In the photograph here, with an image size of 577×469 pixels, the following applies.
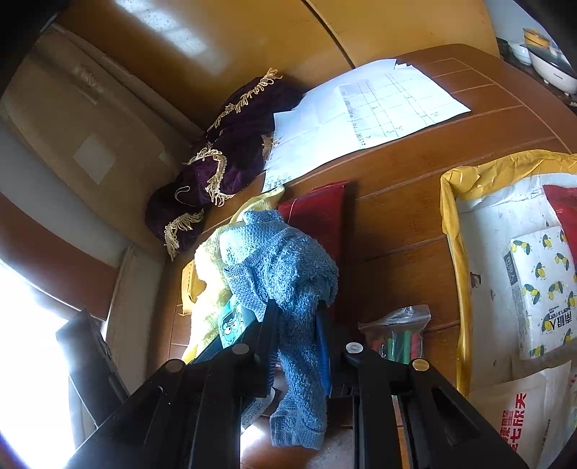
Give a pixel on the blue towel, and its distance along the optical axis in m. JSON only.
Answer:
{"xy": [285, 274], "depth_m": 0.115}

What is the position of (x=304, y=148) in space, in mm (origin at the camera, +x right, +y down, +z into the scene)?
(14, -142, 295)

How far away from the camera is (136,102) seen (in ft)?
1.118

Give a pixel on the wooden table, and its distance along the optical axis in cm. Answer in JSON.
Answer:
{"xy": [397, 231], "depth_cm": 16.5}

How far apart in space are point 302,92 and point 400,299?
0.457 meters

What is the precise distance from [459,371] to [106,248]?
1.655 ft

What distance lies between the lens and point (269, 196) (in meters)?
0.248

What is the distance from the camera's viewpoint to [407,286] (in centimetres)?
14.2

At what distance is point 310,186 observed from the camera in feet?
0.817

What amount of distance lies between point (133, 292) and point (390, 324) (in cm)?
42.8

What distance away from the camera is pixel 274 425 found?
0.091 m

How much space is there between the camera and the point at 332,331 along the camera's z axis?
0.084 meters

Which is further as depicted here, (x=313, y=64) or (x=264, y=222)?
(x=313, y=64)

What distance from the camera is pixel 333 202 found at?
19.7 centimetres

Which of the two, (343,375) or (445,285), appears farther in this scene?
(445,285)

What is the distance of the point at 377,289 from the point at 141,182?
0.447 m

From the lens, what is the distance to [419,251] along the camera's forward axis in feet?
0.482

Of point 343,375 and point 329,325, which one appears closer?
point 343,375

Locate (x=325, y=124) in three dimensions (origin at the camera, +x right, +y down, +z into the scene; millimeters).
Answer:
(47, -185, 294)
